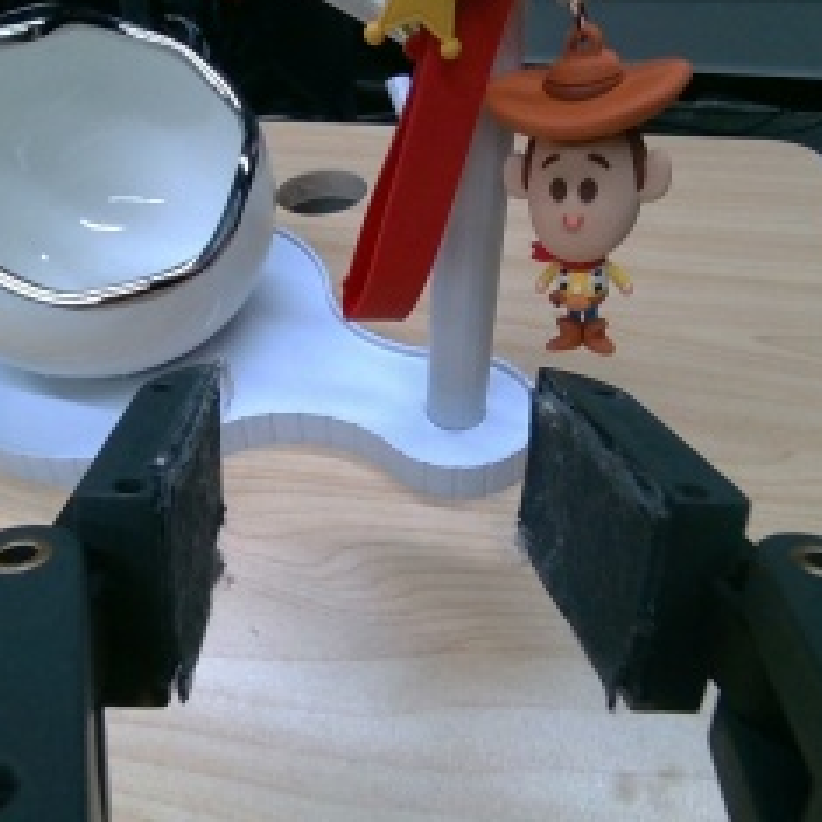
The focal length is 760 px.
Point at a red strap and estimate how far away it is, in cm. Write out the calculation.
Pixel: (411, 204)
Opposite edges: (395, 139), (462, 159)
Size in the image = sqrt((462 - 395)^2 + (159 - 139)^2) = 70 px
Physical size: about 1.6 cm
Distance = focal length * physical size / size in the image = 760 * 1.6 / 70 = 17.4 cm
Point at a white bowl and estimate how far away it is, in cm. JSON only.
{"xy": [82, 183], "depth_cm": 31.9}
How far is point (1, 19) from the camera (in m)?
0.262
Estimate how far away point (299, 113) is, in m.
1.980
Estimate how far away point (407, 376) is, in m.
0.279
